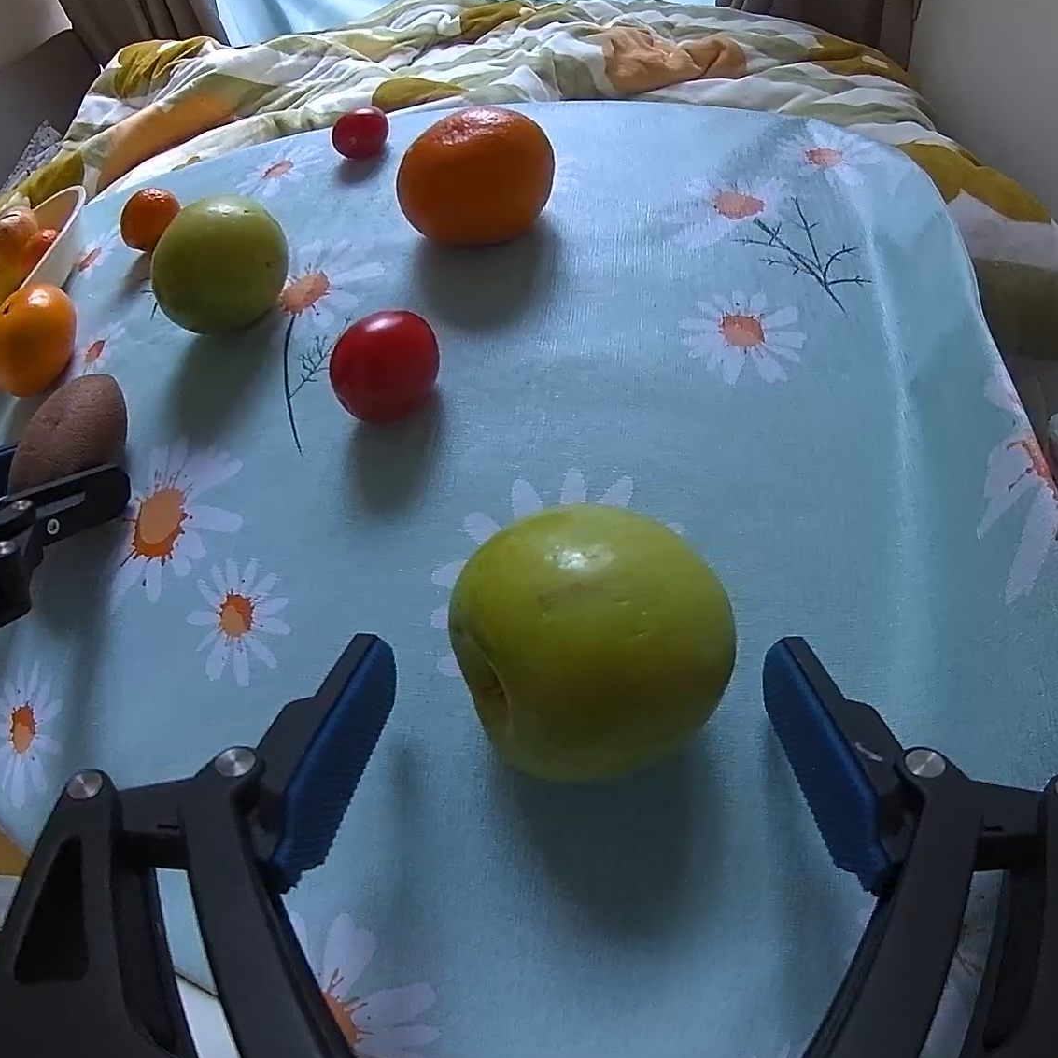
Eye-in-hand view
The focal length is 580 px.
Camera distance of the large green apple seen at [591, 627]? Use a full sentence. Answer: From the lens, the large green apple seen at [591, 627] is about 85 millimetres away.
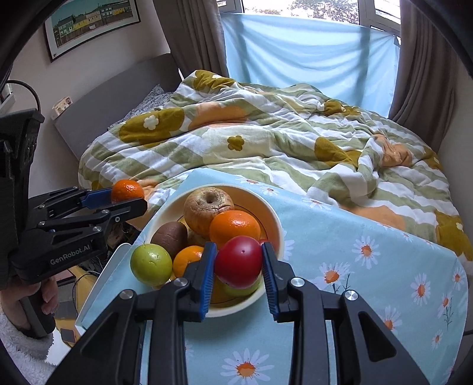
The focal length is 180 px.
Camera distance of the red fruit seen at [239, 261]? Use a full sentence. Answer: From the lens, the red fruit seen at [239, 261] is about 102 millimetres away.
